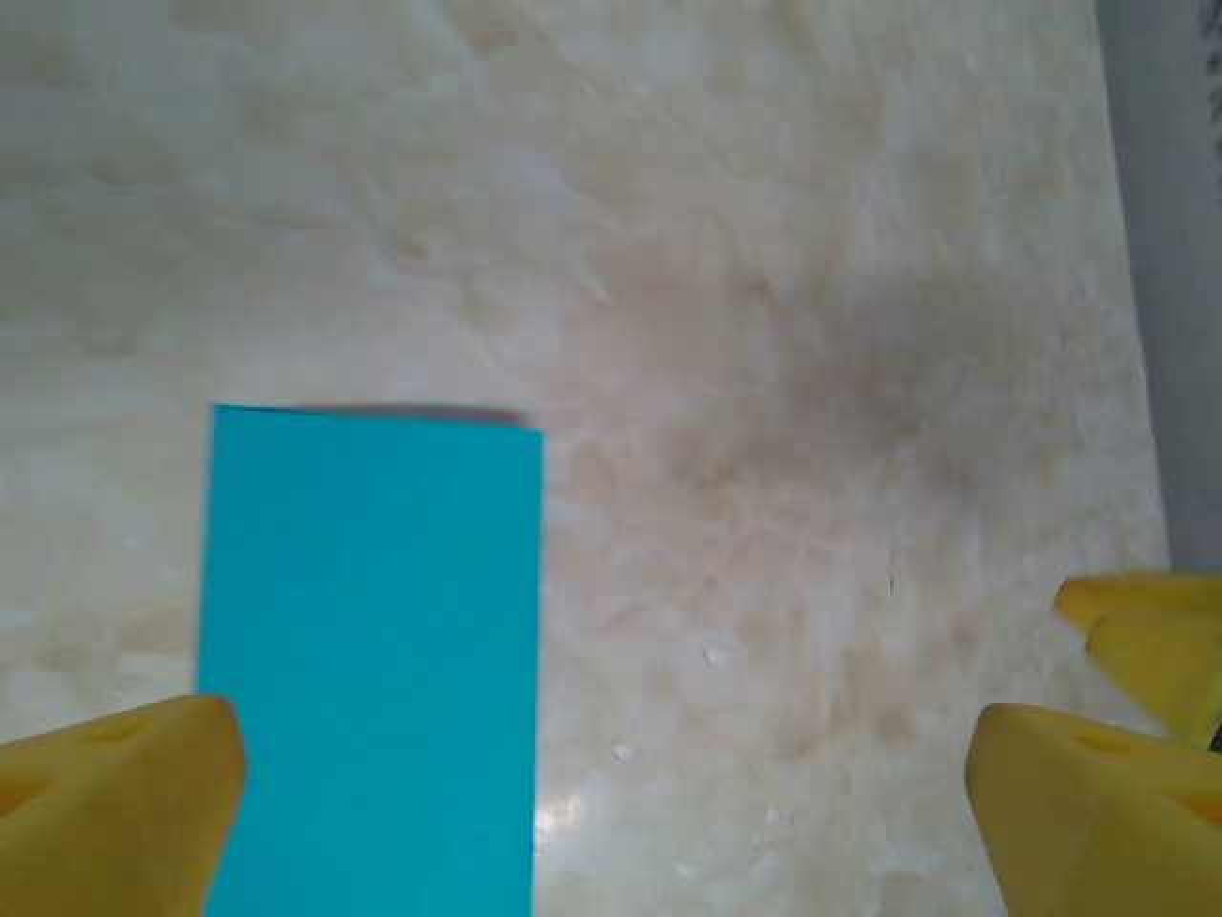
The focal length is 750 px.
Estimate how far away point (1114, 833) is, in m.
0.070
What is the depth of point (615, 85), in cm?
28.2
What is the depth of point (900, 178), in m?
0.382
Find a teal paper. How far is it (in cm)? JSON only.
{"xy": [371, 625], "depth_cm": 21.8}
